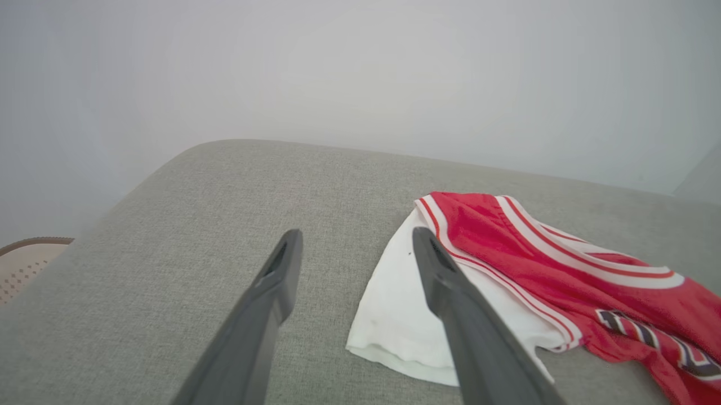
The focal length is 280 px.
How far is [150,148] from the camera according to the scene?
0.634 metres

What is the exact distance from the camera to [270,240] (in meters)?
0.255

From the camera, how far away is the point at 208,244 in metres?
0.251

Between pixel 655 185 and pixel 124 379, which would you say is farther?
pixel 655 185

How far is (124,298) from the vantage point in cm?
20.6

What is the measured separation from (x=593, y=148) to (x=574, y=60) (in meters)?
0.205

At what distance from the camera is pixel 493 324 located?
64mm

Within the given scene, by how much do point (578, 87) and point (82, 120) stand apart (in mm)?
1038

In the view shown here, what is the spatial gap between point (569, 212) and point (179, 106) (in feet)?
2.319

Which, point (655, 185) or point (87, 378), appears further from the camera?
point (655, 185)

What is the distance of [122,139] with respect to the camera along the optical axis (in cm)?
61.9

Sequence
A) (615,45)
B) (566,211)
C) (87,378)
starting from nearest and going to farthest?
(87,378) → (566,211) → (615,45)

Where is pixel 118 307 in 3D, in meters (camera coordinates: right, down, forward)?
(-0.177, 0.082, 0.199)

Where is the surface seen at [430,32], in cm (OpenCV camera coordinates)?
(12.1, -27.6, 45.8)

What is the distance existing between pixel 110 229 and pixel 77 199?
1.966 feet

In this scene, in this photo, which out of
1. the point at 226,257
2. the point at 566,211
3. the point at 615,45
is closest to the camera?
the point at 226,257

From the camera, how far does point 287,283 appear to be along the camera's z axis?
77 mm

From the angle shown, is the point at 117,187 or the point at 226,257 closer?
the point at 226,257

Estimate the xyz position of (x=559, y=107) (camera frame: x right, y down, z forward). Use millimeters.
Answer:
(389, -173, 523)

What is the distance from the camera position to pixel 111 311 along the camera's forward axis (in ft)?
0.647

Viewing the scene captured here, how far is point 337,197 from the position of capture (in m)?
0.315

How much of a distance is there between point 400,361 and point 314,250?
11.3 centimetres

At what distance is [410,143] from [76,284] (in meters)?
0.536
